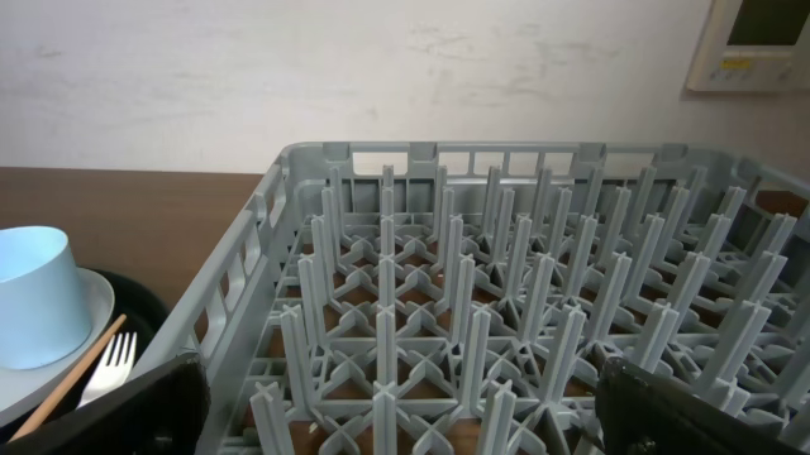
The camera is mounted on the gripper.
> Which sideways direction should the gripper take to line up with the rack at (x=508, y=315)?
right
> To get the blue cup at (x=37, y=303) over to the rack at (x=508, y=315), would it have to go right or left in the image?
right
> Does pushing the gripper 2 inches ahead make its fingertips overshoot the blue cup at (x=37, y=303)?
no
